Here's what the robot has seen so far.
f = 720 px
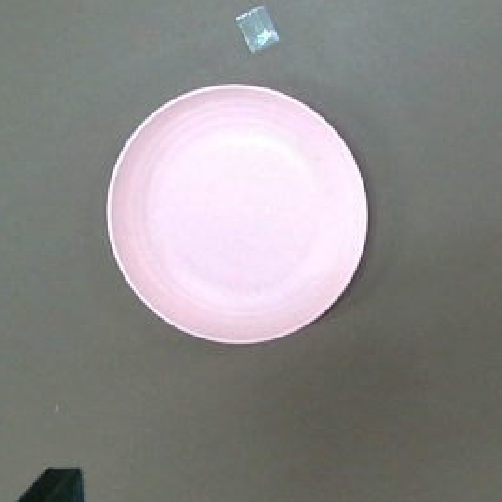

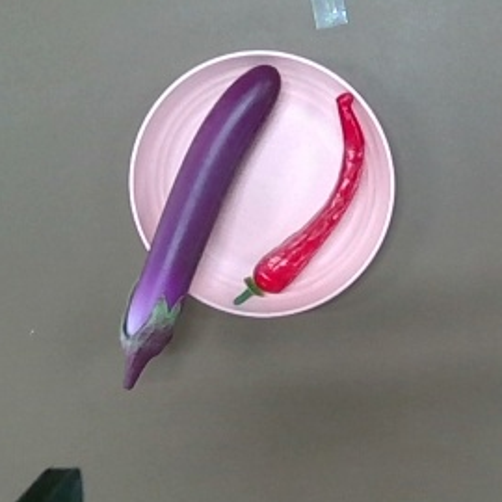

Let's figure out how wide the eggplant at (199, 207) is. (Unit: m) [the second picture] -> 0.038 m
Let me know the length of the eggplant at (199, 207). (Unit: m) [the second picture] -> 0.234 m
